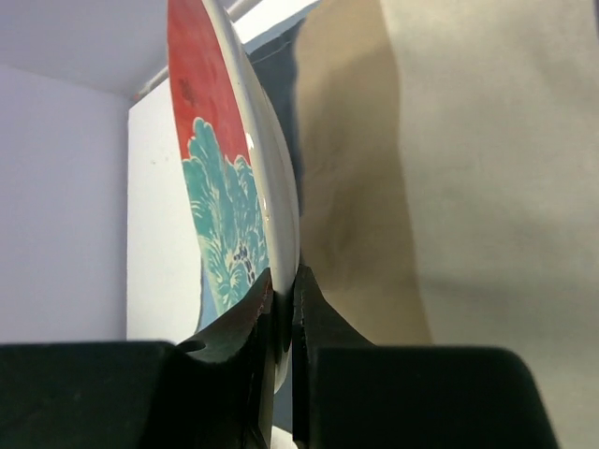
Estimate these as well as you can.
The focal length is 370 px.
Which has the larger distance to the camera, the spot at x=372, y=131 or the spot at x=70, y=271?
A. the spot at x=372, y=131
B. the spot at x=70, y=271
B
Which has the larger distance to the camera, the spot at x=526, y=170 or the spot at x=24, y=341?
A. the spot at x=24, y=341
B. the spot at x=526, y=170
A
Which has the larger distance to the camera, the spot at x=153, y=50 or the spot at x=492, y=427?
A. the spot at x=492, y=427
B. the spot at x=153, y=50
B
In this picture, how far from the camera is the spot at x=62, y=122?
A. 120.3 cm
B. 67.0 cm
B
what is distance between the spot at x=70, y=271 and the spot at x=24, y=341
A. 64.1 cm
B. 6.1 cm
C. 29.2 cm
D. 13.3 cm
D
